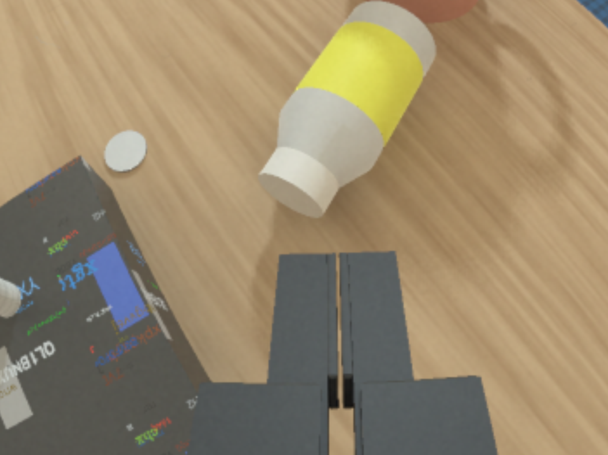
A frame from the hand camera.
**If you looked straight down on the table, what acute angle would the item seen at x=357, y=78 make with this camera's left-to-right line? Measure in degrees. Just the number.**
60

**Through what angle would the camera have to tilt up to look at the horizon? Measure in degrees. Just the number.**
71

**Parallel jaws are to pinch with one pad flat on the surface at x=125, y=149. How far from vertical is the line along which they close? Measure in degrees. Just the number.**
0

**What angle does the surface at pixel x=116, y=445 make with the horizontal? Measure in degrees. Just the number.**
0

